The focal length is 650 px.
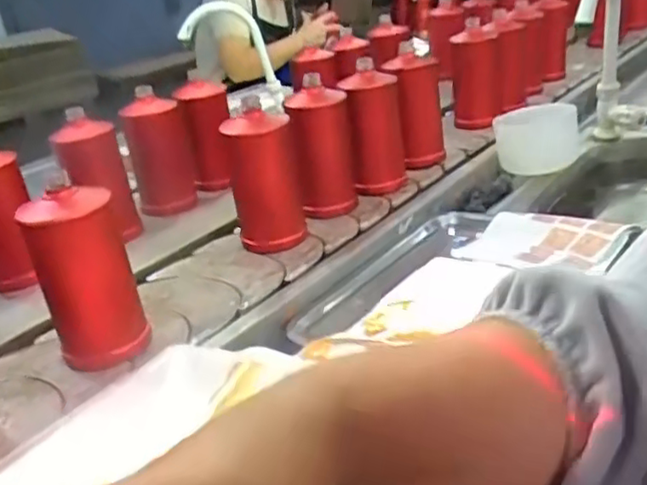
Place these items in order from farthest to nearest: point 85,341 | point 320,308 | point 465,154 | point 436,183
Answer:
point 465,154 > point 436,183 > point 320,308 > point 85,341

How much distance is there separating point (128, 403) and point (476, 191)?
620mm

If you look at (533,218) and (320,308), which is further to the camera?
(533,218)

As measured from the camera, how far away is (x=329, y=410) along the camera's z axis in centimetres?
20.2

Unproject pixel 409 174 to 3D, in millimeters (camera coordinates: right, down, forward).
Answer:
(135, -106, 1019)

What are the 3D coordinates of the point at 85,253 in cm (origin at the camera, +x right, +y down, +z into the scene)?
(-22.5, 1.1, 61.5)

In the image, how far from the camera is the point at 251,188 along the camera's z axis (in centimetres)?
83.8

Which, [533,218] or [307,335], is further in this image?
[533,218]

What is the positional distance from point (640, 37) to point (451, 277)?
150.3 cm

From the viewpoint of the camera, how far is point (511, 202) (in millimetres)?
1000

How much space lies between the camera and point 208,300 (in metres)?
0.747

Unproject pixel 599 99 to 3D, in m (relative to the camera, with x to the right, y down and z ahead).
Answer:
(0.472, -0.245, 1.113)

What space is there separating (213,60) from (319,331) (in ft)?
5.371

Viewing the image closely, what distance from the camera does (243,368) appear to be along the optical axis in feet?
1.700

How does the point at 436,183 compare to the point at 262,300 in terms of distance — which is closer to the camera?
the point at 262,300

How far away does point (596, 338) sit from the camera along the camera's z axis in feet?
0.801

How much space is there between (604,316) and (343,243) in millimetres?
590

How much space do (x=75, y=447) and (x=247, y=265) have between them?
0.330m

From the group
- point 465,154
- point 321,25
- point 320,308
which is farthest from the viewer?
point 321,25

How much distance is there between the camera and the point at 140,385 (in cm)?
56.5

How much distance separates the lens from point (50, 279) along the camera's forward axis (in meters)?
0.621

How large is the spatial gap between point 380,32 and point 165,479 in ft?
4.812

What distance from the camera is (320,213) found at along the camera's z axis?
0.922 m
